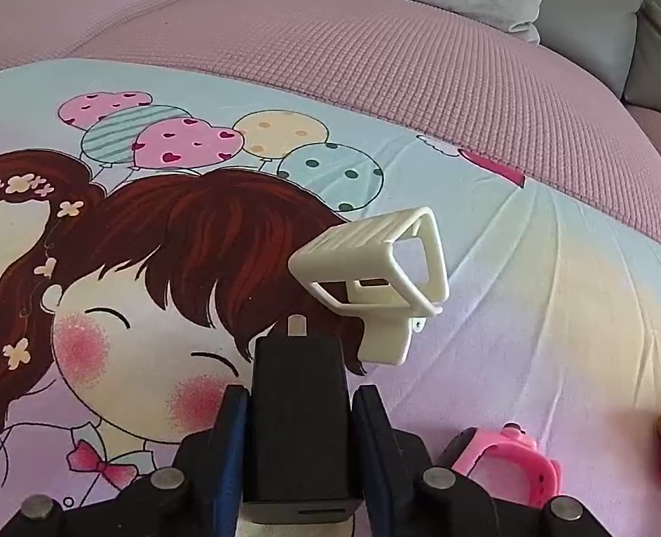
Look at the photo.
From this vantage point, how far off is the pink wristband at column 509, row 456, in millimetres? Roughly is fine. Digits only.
138
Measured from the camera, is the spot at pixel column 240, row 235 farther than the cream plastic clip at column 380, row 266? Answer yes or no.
Yes.
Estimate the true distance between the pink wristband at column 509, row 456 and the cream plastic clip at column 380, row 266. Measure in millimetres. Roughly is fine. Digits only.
86
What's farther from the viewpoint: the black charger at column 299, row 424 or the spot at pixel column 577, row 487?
spot at pixel column 577, row 487
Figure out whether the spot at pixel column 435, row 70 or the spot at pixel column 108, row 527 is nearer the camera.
spot at pixel column 108, row 527
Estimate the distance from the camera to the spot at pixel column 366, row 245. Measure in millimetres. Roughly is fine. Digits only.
135
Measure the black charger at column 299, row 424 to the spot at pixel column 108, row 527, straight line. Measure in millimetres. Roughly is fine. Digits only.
58
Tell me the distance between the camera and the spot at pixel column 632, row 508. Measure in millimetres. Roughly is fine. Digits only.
133
